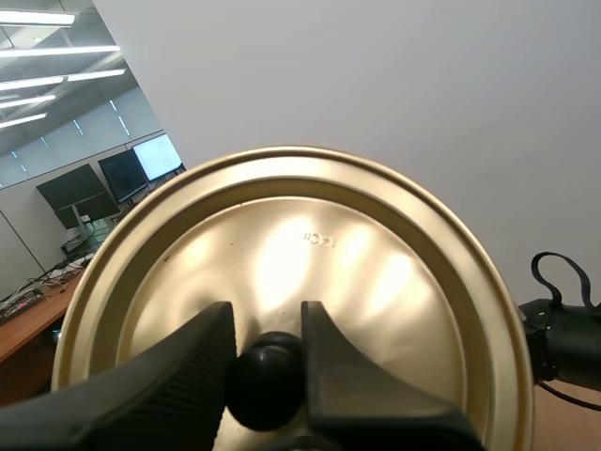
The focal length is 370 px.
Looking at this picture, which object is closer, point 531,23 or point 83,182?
point 531,23

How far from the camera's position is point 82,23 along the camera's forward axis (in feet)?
11.37

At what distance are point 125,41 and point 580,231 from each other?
736 mm

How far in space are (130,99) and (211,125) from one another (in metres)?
3.77

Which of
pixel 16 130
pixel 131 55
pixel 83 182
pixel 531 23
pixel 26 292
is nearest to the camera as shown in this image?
pixel 531 23

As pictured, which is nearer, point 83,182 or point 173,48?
point 173,48

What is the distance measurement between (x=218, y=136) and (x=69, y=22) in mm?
3994

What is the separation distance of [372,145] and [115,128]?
3.94 metres

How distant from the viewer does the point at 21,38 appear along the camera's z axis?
11.382 ft

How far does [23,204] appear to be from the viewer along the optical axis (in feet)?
8.40

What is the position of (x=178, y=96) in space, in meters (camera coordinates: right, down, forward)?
(-0.207, -0.207, 0.587)

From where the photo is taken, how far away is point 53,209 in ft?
8.89

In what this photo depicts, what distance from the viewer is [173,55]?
1.817 feet

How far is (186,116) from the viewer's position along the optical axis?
0.60m

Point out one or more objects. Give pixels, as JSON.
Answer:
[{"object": "lid", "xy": [310, 272]}]

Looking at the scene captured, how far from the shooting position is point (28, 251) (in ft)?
8.29

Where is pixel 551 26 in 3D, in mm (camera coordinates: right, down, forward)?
(279, -226, 412)

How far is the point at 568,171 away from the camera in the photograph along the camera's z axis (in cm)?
48.0
